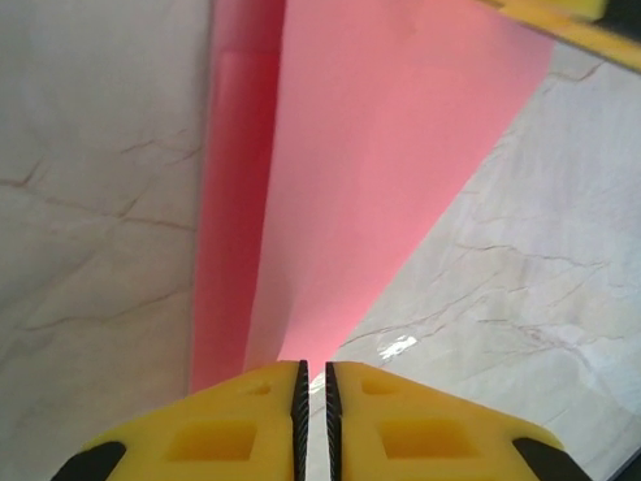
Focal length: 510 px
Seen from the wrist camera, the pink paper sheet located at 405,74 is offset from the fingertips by 0.7 inches to the right.
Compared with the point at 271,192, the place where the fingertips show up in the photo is lower.
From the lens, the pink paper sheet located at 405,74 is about 3.9 inches away.
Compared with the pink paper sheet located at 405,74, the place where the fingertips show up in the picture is lower.
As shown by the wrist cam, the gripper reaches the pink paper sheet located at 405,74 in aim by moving up.
